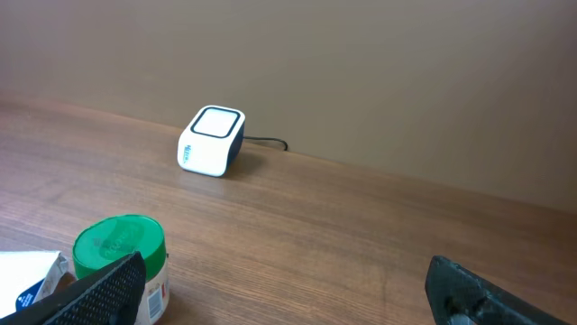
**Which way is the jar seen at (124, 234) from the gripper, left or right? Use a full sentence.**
Relative to the end effector, the jar seen at (124, 234) falls on the left.

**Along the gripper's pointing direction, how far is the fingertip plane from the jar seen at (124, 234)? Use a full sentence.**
Looking down the gripper's axis, the fingertips are behind the jar seen at (124, 234) by 11.8 cm.

